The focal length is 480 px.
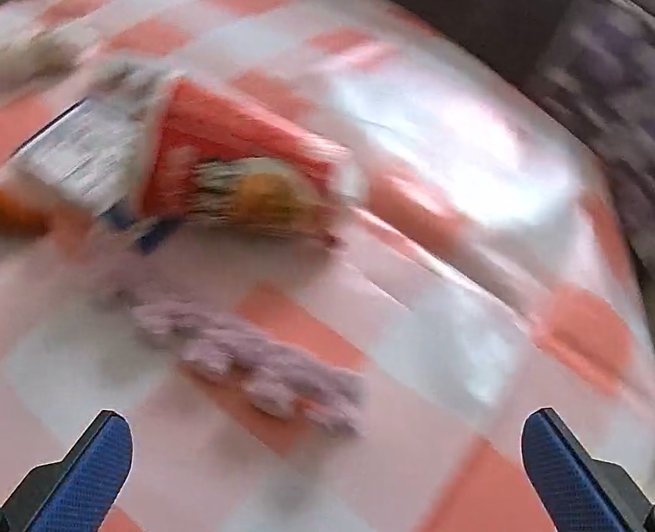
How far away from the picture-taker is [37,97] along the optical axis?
27.4 cm

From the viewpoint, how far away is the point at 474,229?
0.25 metres

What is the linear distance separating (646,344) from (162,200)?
287mm

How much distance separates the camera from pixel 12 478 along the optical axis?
5.82 inches

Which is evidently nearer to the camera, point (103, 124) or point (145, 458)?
point (145, 458)

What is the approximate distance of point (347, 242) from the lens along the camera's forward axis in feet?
0.78

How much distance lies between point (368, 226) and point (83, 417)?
162 millimetres

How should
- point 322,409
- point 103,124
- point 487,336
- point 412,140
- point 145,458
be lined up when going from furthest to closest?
point 412,140 > point 103,124 > point 487,336 > point 322,409 > point 145,458

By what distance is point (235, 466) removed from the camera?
169mm

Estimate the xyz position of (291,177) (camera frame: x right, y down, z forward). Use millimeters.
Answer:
(-15, -37, 202)

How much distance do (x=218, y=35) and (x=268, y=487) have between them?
305 millimetres

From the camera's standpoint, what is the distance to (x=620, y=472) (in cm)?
7.3

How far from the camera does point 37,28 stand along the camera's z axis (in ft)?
1.08

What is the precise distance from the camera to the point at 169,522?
15.3 cm

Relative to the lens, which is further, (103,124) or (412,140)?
(412,140)

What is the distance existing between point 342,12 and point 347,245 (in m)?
0.25

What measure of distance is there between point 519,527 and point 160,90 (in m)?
0.24

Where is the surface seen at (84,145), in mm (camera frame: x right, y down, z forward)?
(-129, -65, 229)

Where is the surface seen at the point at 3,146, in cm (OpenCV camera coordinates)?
(-20.2, -7.6, 24.6)

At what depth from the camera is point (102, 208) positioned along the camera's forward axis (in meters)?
0.21

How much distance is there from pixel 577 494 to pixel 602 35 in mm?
410

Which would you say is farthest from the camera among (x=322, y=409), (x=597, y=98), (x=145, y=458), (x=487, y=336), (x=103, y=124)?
(x=597, y=98)

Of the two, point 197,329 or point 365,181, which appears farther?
point 365,181
